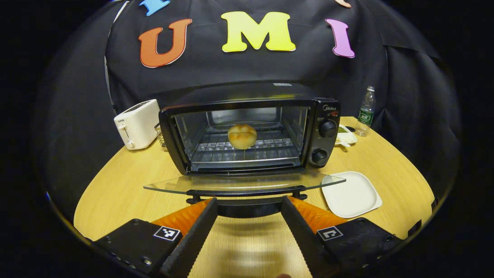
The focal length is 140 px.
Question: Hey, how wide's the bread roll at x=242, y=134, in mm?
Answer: 63

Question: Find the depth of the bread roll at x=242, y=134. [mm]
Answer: 314

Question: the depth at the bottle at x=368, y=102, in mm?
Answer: 361

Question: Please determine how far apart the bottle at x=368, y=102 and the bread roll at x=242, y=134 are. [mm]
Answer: 446

